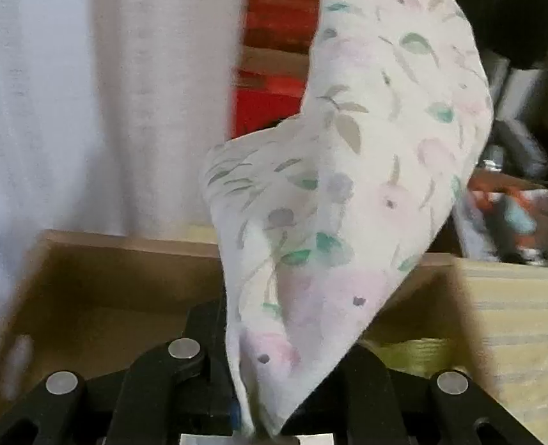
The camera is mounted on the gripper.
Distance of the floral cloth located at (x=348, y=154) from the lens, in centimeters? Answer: Approximately 7.7 centimeters.
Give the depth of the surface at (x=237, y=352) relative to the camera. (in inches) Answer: Estimated at 3.0 inches.
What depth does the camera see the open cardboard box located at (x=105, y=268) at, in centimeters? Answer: Approximately 32.3 centimeters.
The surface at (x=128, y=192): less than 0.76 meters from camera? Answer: Yep.
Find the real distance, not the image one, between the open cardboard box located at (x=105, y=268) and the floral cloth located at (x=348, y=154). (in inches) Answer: Around 11.8 inches, point to point.
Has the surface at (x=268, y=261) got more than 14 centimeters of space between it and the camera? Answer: Nope.
